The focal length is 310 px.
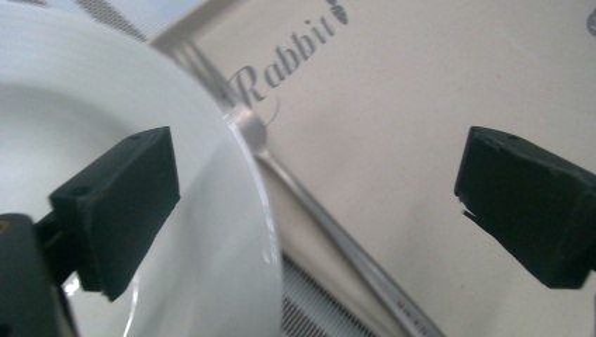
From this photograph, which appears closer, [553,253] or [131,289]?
[553,253]

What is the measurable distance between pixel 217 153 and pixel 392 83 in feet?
0.35

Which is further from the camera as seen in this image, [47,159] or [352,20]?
[352,20]

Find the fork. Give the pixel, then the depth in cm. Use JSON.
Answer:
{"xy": [331, 225], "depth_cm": 14.2}

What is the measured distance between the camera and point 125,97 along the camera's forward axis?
12.0cm

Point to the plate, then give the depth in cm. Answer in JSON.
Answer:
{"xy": [211, 169], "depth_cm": 11.5}

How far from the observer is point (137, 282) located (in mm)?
121

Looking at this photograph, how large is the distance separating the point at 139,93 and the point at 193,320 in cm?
8.8

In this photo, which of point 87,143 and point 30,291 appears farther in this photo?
point 87,143

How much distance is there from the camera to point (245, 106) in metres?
0.15

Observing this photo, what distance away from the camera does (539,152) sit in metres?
0.07

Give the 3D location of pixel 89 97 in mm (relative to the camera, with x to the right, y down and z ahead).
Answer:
(-83, -28, 120)

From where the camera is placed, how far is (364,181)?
15.1cm

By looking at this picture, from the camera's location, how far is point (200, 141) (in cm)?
11.7

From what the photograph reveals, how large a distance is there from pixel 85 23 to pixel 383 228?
155 mm

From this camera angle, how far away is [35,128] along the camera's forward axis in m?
0.12

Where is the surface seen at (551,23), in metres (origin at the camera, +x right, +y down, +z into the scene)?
(0.171, -0.097, 0.202)

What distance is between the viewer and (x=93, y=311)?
11.8cm

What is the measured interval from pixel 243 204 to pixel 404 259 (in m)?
0.08
